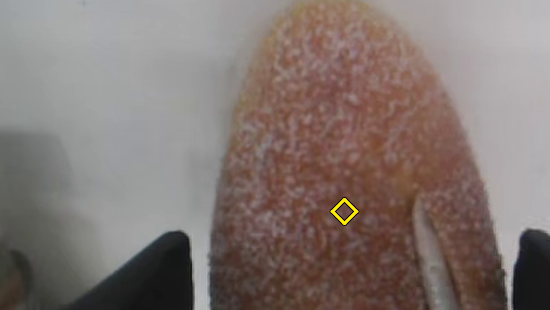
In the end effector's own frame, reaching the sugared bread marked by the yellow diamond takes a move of 0.1in to the left, 1.0in up and 0.7in back.
